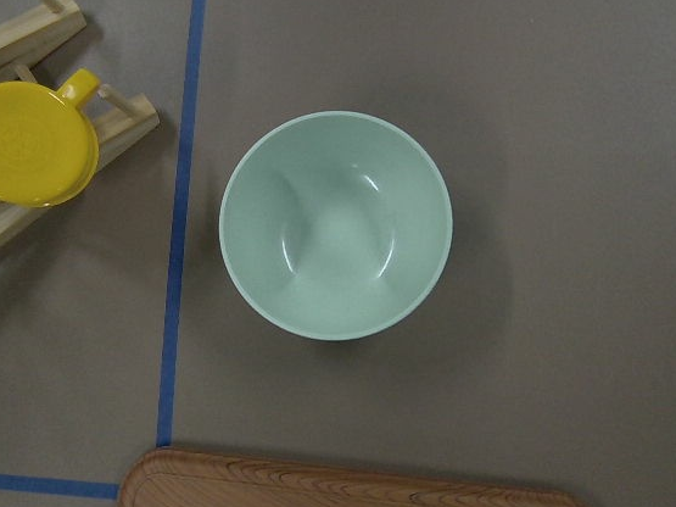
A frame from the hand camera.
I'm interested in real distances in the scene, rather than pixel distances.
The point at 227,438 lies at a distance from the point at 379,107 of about 24 centimeters.
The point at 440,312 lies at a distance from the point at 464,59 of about 17 centimeters.
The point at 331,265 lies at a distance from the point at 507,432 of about 15 centimeters.
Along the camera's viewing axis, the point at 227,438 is 37 centimeters out.
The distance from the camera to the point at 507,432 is 36 centimeters.
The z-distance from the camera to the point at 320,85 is 39 centimeters.
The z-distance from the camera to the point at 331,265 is 37 centimeters.
